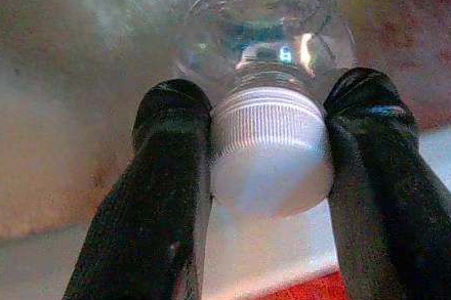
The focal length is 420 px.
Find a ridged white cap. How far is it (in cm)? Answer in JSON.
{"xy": [271, 164], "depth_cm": 8.4}
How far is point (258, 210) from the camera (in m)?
0.093
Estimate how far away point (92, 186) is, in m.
0.139
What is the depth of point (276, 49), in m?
0.116
